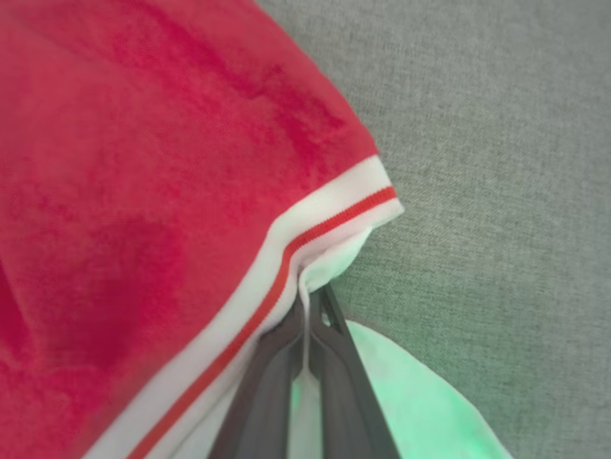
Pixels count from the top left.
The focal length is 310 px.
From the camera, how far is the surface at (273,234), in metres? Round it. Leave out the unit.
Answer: 0.09
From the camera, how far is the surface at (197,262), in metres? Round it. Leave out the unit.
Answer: 0.08
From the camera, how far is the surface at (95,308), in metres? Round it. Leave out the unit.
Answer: 0.08
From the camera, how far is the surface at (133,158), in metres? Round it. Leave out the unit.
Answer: 0.08
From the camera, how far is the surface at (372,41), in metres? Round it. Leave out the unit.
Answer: 0.11
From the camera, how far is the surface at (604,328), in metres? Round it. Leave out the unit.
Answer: 0.11
